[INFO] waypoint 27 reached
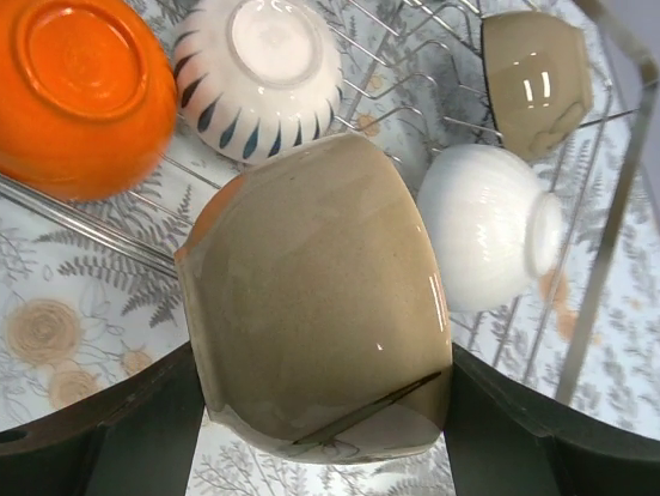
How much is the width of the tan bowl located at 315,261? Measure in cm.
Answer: 7.0
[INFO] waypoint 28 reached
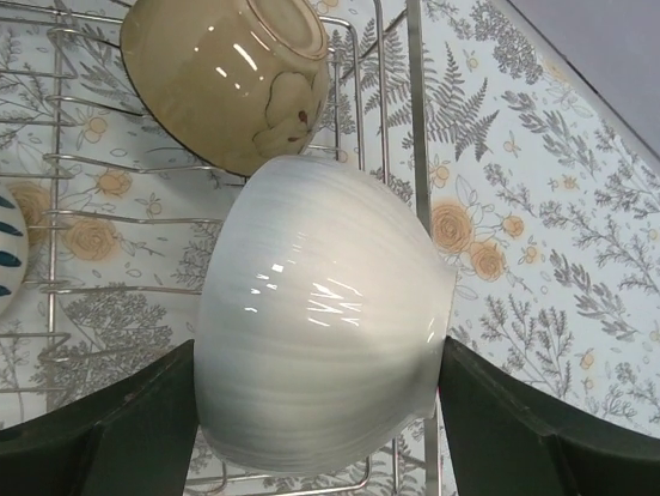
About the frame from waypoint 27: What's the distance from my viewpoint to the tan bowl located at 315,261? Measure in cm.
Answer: 12.1
